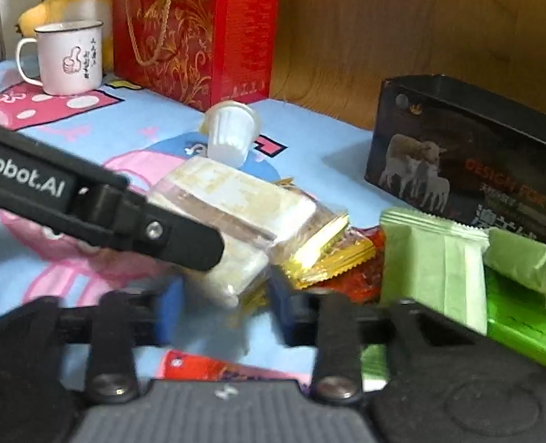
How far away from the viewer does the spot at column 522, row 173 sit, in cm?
Looks like 20.1 cm.

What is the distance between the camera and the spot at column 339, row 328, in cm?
About 8.3 cm from the camera.

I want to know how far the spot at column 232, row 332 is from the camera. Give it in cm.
Roughly 18.1 cm from the viewpoint.

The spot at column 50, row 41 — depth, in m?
Its depth is about 0.392 m.

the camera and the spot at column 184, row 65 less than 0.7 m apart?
Yep

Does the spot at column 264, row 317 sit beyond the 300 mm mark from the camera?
Nope

